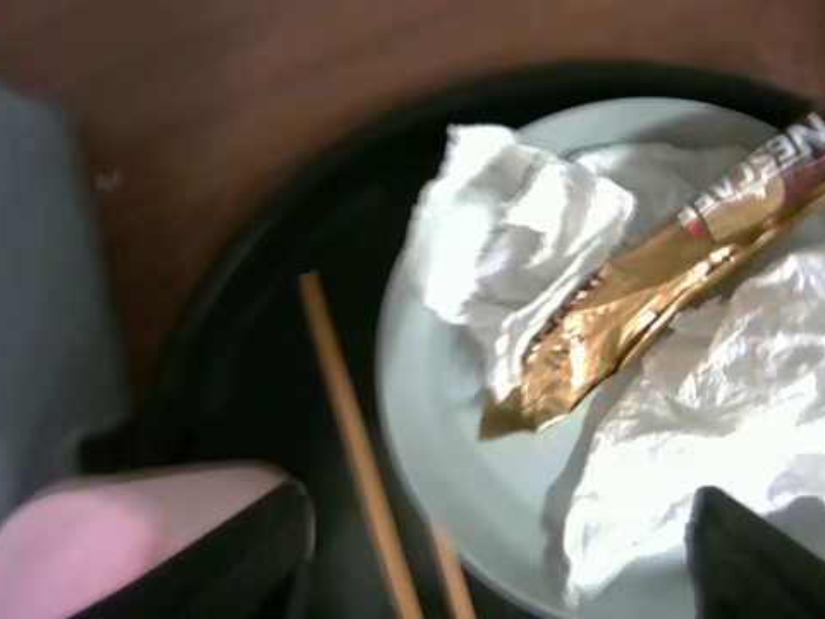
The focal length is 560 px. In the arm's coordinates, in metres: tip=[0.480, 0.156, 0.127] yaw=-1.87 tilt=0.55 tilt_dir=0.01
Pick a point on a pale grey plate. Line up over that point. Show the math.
Pale grey plate: at (476, 506)
Where the gripper would land: (559, 427)
Error right in the picture ≈ -0.031 m
Error up in the picture ≈ -0.031 m
Picture right, in the arm's axes = (cos(yaw), sin(yaw)) = (cos(-1.87), sin(-1.87)) = (-0.295, -0.956)
Picture up, in the arm's axes = (-sin(yaw), cos(yaw)) = (0.956, -0.295)
Move = error right · picture right + error up · picture up = -0.031 · (-0.295, -0.956) + (-0.031) · (0.956, -0.295) = (-0.020, 0.039) m
Target = tip + move = (0.480, 0.156) + (-0.020, 0.039) = (0.460, 0.195) m
Distance to move = √((-0.020)² + 0.039²) = 0.044 m
Lined up before moving (within 0.02 m)? 0.044 ≥ 0.02, so no
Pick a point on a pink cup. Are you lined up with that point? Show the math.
Pink cup: at (55, 551)
Where the gripper would land: (559, 427)
Error right in the picture ≈ -0.152 m
Error up in the picture ≈ -0.034 m
Picture right, in the arm's axes = (cos(yaw), sin(yaw)) = (cos(-1.87), sin(-1.87)) = (-0.295, -0.956)
Picture up, in the arm's axes = (-sin(yaw), cos(yaw)) = (0.956, -0.295)
Move = error right · picture right + error up · picture up = -0.152 · (-0.295, -0.956) + (-0.034) · (0.956, -0.295) = (0.012, 0.155) m
Target = tip + move = (0.480, 0.156) + (0.012, 0.155) = (0.492, 0.311) m
Distance to move = √(0.012² + 0.155²) = 0.155 m
Lined up (within 0.02 m)? 0.155 ≥ 0.02, so no
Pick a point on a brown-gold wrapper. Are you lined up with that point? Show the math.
Brown-gold wrapper: at (674, 258)
Where the gripper would land: (559, 427)
Error right in the picture ≈ 0.042 m
Error up in the picture ≈ 0.060 m
Picture right, in the arm's axes = (cos(yaw), sin(yaw)) = (cos(-1.87), sin(-1.87)) = (-0.295, -0.956)
Picture up, in the arm's axes = (-sin(yaw), cos(yaw)) = (0.956, -0.295)
Move = error right · picture right + error up · picture up = 0.042 · (-0.295, -0.956) + 0.060 · (0.956, -0.295) = (0.045, -0.058) m
Target = tip + move = (0.480, 0.156) + (0.045, -0.058) = (0.525, 0.098) m
Distance to move = √(0.045² + (-0.058)²) = 0.073 m
Lined up (within 0.02 m)? 0.073 ≥ 0.02, so no
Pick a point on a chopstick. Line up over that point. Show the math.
Chopstick: at (351, 437)
Where the gripper would land: (559, 427)
Error right in the picture ≈ -0.088 m
Error up in the picture ≈ -0.006 m
Picture right, in the arm's axes = (cos(yaw), sin(yaw)) = (cos(-1.87), sin(-1.87)) = (-0.295, -0.956)
Picture up, in the arm's axes = (-sin(yaw), cos(yaw)) = (0.956, -0.295)
Move = error right · picture right + error up · picture up = -0.088 · (-0.295, -0.956) + (-0.006) · (0.956, -0.295) = (0.020, 0.086) m
Target = tip + move = (0.480, 0.156) + (0.020, 0.086) = (0.500, 0.242) m
Distance to move = √(0.020² + 0.086²) = 0.088 m
Lined up before moving (within 0.02 m)? 0.088 ≥ 0.02, so no
